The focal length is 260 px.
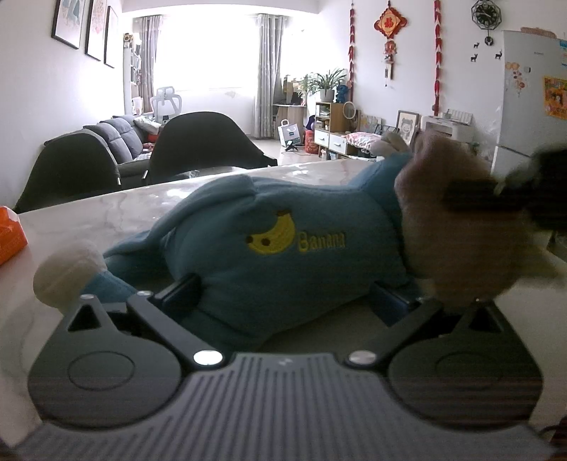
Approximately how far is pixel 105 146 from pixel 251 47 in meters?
4.364

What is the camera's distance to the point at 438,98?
2027 mm

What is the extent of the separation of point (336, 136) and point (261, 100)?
2.172 m

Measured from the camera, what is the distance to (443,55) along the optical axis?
1796 mm

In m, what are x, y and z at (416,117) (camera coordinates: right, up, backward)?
(1.342, 1.064, -2.288)

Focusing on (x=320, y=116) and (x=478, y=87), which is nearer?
(x=478, y=87)

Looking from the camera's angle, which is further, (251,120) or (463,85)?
(251,120)

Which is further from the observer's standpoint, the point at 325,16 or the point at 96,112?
the point at 325,16

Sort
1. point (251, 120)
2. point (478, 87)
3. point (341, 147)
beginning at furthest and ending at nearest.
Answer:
point (251, 120)
point (341, 147)
point (478, 87)

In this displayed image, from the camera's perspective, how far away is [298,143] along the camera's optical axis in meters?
4.002

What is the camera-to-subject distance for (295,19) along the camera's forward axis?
3.999 meters

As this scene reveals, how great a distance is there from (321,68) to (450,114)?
94.31 inches

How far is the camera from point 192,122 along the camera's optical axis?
1042 mm

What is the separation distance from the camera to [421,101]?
7.310 ft

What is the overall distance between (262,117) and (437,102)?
10.788 feet

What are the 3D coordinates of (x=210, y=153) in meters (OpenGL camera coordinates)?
(-0.318, 0.296, -1.084)

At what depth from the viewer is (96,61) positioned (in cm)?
162.7

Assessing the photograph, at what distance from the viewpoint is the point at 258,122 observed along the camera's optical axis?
15.192ft

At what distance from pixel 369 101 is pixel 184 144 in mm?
2661

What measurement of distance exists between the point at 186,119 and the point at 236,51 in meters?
4.015

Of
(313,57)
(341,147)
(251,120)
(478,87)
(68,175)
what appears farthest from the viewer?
(251,120)

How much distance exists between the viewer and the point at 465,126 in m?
1.740

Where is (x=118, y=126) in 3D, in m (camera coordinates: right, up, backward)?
(-1.648, 0.959, -2.124)
